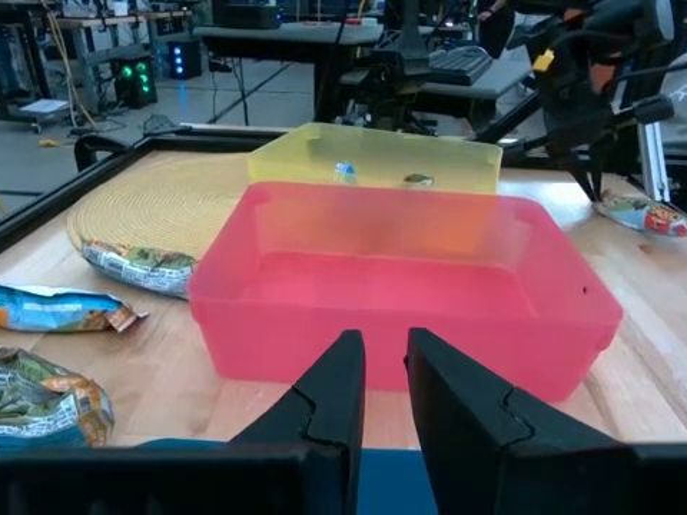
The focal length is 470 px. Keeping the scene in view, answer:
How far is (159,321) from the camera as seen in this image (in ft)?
1.161

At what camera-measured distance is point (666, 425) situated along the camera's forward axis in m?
0.285

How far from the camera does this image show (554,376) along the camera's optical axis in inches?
11.26

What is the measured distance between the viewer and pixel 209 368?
0.311 metres

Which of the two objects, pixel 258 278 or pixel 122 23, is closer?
pixel 258 278

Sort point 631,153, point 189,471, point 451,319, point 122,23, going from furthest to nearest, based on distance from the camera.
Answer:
point 122,23
point 631,153
point 451,319
point 189,471

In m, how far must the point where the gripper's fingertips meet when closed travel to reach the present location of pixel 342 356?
0.023

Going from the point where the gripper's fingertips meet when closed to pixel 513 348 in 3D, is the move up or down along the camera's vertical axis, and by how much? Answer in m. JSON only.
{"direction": "down", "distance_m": 0.034}

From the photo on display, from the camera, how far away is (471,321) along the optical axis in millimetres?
263

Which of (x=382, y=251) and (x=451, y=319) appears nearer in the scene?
(x=451, y=319)

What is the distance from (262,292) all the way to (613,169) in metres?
0.624

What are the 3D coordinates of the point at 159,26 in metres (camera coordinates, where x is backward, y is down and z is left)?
(-4.823, -2.423, 1.931)

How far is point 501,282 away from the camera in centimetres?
42.4

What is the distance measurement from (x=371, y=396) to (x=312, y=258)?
183 mm

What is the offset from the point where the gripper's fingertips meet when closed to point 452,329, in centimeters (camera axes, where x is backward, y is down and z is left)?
(-15.8, 2.2, -5.4)

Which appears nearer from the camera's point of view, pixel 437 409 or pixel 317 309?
pixel 437 409

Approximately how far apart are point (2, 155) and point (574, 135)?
13.264 feet

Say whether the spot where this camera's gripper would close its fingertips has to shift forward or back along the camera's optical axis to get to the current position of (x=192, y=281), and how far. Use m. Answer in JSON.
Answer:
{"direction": "forward", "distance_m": 0.173}

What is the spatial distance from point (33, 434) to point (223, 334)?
0.107 meters

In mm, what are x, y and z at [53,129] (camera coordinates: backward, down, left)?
(-3975, -1113, 2521)

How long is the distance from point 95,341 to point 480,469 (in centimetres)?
33.0

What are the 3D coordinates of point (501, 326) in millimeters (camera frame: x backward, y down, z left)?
(-264, 40, -90)

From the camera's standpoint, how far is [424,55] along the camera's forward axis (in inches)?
26.57

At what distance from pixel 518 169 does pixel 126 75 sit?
4468 mm

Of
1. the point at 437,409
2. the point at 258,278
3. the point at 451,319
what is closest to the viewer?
the point at 437,409

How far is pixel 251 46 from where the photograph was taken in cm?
123.0

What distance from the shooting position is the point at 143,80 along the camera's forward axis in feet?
14.256
